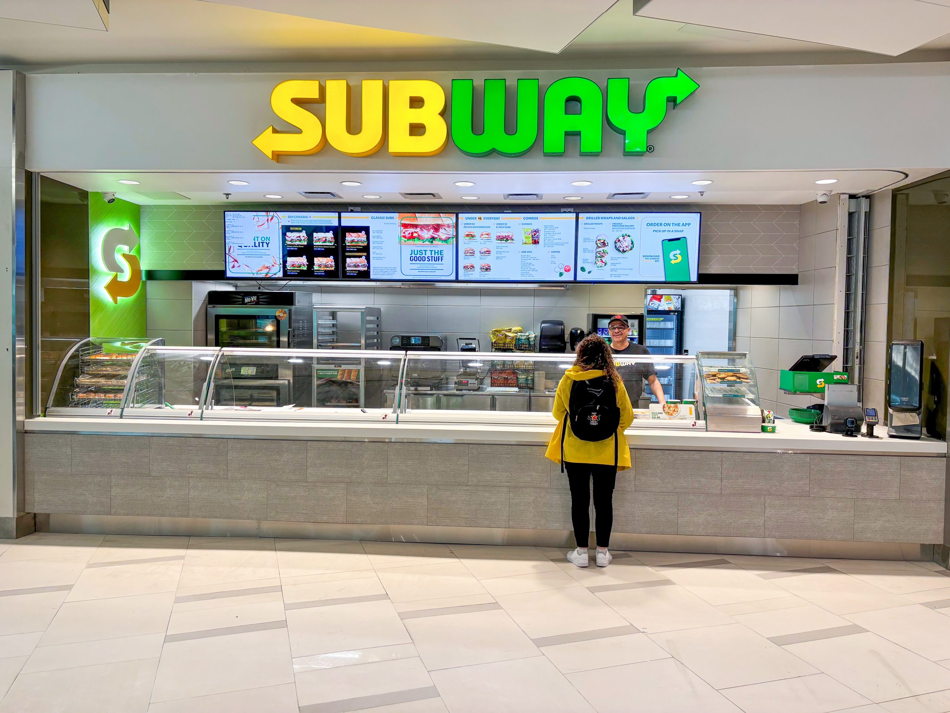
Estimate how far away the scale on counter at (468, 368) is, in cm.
460.9
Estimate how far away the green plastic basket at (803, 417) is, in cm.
476.2
